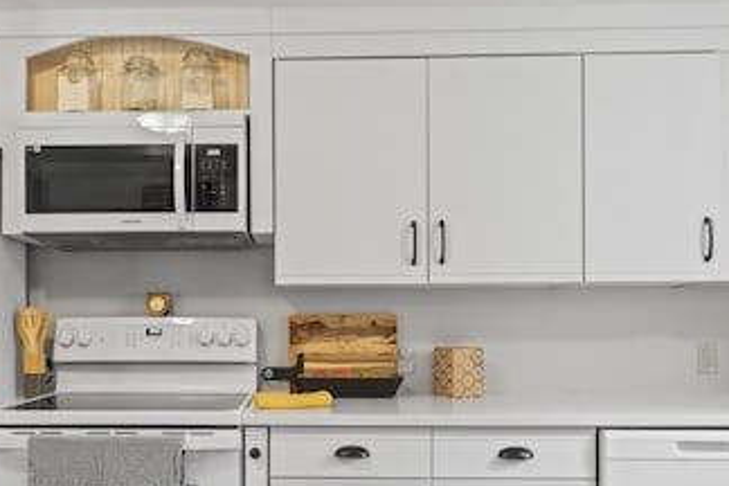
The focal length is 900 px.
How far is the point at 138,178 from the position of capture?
2867mm

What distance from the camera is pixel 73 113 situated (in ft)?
9.48

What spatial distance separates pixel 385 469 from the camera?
8.40 ft

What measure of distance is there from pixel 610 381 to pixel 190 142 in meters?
1.73

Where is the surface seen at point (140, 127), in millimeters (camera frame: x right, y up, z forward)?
(-728, 375, 2891)

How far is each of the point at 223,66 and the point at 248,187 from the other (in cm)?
43

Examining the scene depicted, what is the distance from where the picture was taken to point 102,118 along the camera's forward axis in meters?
2.88

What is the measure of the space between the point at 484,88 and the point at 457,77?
96mm

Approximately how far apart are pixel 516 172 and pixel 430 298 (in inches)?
22.5

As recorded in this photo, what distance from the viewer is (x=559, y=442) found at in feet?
8.51

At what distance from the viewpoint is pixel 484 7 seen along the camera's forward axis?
301 centimetres

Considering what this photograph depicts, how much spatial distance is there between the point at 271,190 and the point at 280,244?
0.18 metres

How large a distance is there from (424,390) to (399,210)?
2.32ft

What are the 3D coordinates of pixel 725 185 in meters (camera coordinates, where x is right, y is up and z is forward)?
(1.17, 0.18, 3.05)

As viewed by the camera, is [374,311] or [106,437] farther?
[374,311]

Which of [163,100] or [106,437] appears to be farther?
[163,100]

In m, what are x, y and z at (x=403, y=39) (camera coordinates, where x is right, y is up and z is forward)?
(0.12, 0.66, 3.02)

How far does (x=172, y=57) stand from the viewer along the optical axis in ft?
9.91

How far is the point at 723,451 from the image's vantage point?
8.50 feet

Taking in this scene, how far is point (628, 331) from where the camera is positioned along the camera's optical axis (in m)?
3.34

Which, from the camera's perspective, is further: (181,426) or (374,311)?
(374,311)
